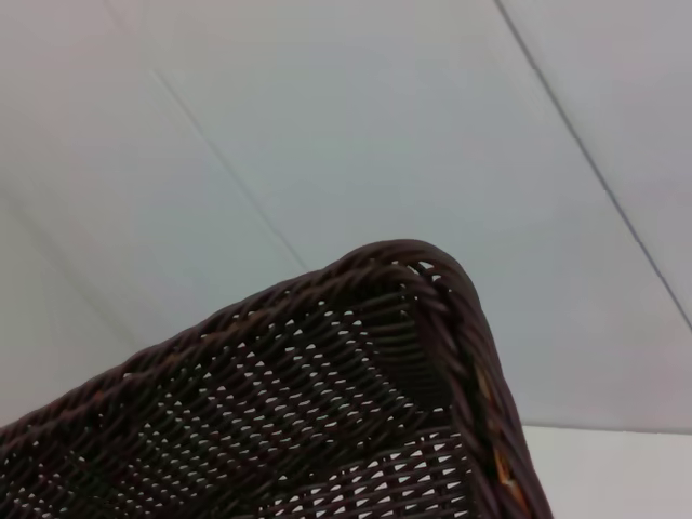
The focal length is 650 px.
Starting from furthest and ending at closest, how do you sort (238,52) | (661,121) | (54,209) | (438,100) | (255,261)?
(54,209), (255,261), (238,52), (438,100), (661,121)

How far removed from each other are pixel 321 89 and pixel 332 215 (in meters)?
0.14

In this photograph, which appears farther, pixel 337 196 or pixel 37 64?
pixel 37 64

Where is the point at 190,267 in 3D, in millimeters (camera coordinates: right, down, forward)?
(-234, 10, 944)

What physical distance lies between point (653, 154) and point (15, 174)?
1.06 m

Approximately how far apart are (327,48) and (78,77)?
0.42 meters

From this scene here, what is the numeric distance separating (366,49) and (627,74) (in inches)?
7.43

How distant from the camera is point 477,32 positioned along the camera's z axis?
42.4cm

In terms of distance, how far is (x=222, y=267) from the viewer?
2.890ft

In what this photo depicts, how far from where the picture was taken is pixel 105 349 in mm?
1276

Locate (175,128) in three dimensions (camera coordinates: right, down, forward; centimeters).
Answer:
(-19.5, -14.6, 72.4)

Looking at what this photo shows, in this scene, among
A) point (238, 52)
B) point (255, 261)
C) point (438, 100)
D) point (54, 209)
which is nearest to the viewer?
point (438, 100)

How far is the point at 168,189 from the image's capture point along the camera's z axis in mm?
831

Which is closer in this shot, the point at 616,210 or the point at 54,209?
the point at 616,210

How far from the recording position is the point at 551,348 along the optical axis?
57.7cm

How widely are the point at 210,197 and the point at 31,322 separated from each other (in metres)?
0.62

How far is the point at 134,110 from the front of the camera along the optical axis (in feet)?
2.48

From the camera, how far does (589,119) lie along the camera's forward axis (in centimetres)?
41.5

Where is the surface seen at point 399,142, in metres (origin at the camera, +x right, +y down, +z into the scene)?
(0.037, -0.096, 0.527)

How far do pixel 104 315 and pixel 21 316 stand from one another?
143 mm

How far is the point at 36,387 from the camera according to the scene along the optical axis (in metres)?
1.20

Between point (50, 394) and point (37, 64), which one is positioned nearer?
point (37, 64)

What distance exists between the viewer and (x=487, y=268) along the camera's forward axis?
22.09 inches
